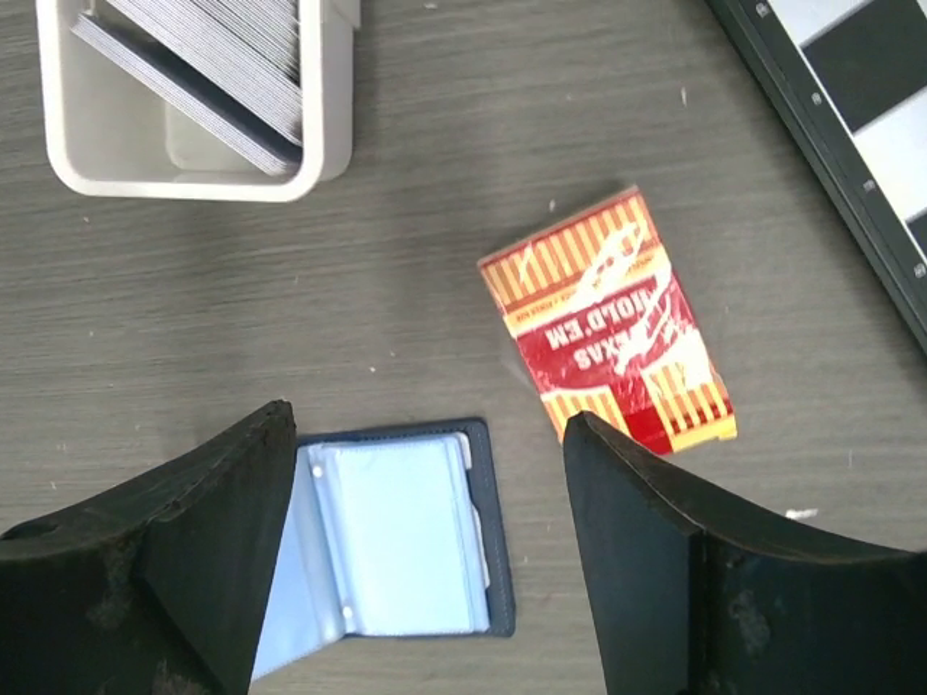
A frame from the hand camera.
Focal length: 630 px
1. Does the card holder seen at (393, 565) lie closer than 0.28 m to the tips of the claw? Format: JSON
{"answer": true}
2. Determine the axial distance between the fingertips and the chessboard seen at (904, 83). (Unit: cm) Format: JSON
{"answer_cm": 12.1}
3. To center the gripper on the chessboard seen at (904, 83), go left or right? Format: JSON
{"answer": "right"}
